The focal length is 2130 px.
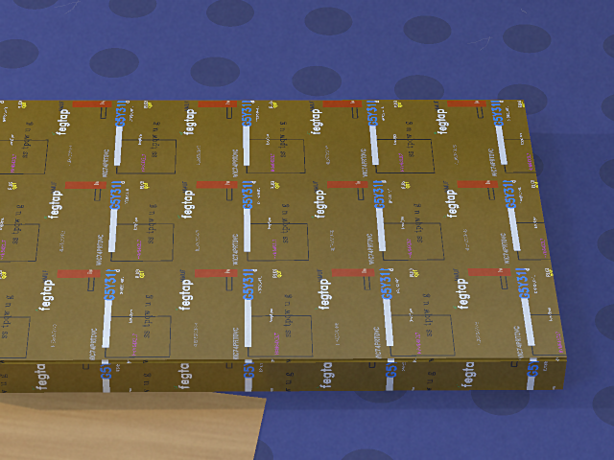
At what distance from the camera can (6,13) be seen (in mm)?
1023

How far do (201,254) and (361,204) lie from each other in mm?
73

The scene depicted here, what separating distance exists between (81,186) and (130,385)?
109mm

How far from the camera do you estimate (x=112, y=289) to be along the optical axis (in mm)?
854

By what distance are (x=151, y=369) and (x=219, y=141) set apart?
0.451ft

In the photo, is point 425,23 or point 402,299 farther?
point 425,23

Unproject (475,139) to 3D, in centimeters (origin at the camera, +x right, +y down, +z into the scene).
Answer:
(7.3, -4.0, 93.1)

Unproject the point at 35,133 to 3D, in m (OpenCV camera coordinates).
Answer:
(-0.118, -0.042, 0.928)

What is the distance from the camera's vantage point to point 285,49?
3.301 ft

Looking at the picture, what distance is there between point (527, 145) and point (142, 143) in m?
0.167

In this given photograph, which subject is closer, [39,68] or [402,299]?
[402,299]

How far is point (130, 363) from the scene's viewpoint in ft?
2.706

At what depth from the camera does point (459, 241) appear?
88.0 cm

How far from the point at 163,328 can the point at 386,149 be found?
0.145 metres

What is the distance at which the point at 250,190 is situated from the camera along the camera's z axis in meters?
0.902

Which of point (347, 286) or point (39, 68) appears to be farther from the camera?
point (39, 68)

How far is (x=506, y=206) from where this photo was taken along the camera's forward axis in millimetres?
897

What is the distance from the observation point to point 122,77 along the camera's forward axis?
0.988 m

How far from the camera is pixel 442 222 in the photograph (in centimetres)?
88.9

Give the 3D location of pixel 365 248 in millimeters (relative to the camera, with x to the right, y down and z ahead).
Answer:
(24, 8, 876)

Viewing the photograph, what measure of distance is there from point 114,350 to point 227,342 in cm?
4.4
